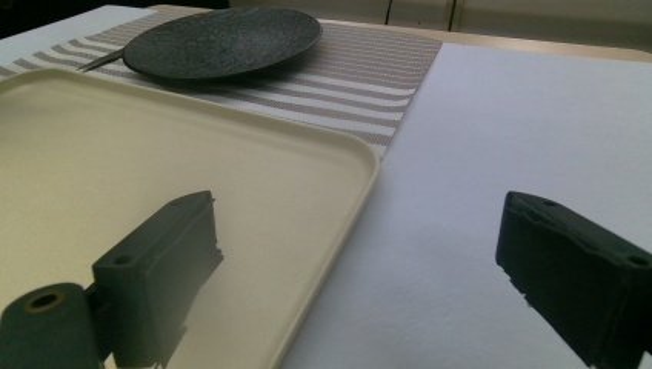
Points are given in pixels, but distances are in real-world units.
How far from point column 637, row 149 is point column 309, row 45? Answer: It comes to 0.265 m.
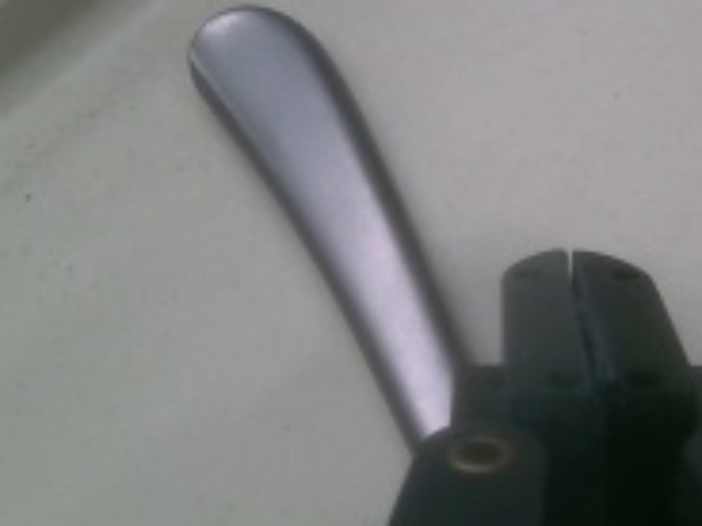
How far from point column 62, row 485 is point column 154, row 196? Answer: It comes to 0.041 m.
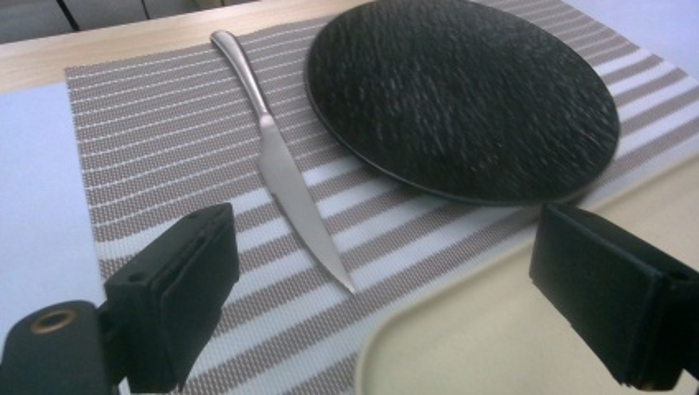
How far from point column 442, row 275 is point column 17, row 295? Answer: It comes to 0.193 m.
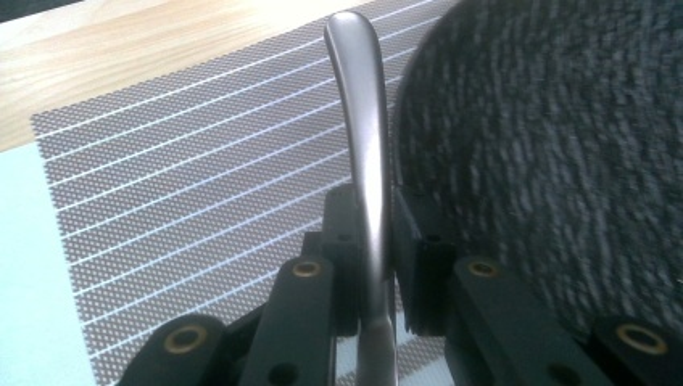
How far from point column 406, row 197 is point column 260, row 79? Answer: It comes to 0.115 m.
